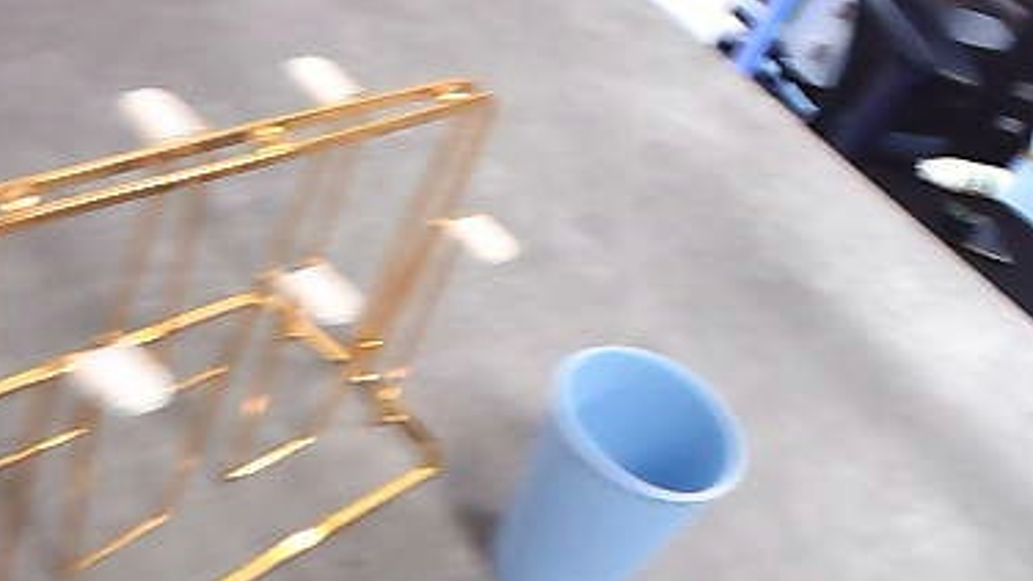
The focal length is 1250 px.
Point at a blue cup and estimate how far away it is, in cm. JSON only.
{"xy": [637, 447], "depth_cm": 54.7}
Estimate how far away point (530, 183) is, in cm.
79.1
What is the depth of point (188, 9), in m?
0.75
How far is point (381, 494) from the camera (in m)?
0.56
